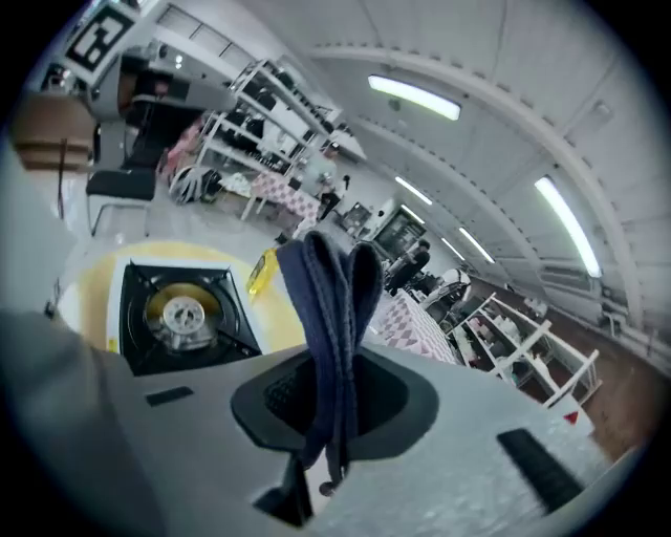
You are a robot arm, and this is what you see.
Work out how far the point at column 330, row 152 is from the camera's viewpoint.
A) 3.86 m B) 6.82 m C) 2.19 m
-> C) 2.19 m
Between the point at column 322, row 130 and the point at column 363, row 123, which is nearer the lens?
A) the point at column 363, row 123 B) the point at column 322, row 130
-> B) the point at column 322, row 130
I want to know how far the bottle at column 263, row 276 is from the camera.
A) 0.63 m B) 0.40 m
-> B) 0.40 m
